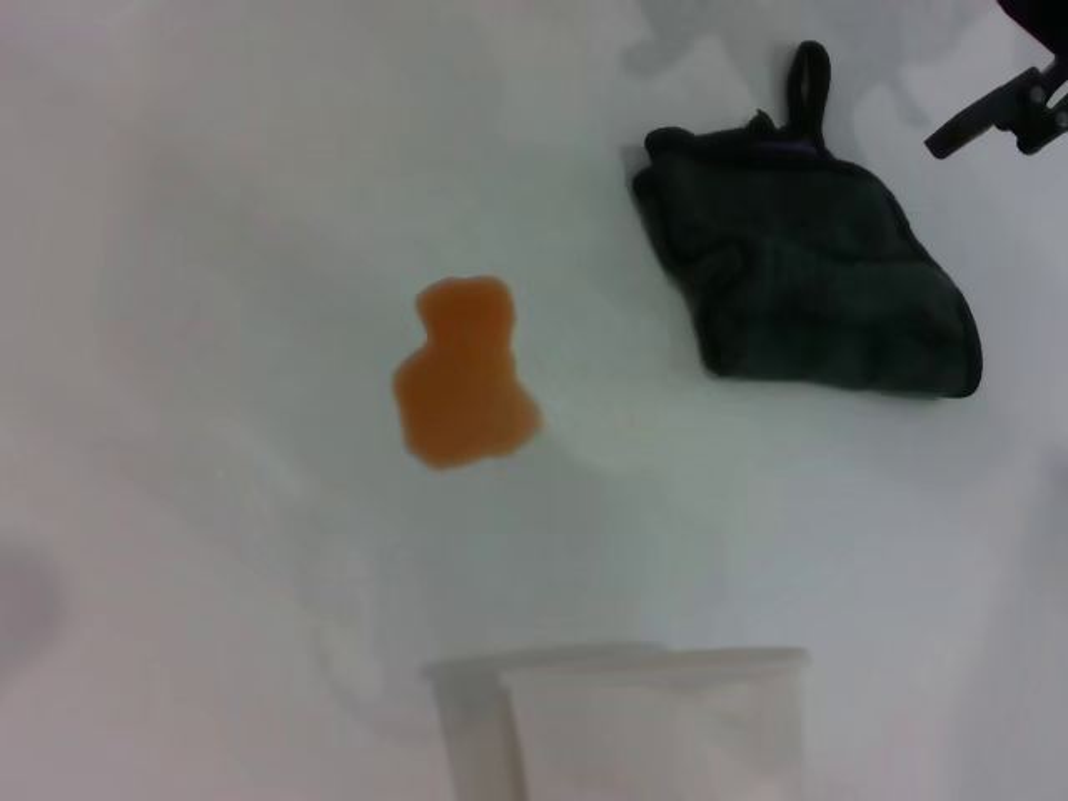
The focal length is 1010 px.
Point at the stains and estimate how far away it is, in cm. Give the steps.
Position in the image: (466, 377)
Endpoints: (437, 283), (480, 460)
Apparent span = sqrt((480 - 437)^2 + (460 - 283)^2) = 182 px
Physical span ≈ 5.5 cm
Depth = focal length * physical span / apparent span = 1010 * 5.5 / 182 = 30.5 cm
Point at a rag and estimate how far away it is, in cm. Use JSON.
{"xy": [808, 266], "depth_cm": 32.3}
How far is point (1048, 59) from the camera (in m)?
0.480
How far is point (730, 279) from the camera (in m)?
0.320
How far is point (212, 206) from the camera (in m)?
0.277
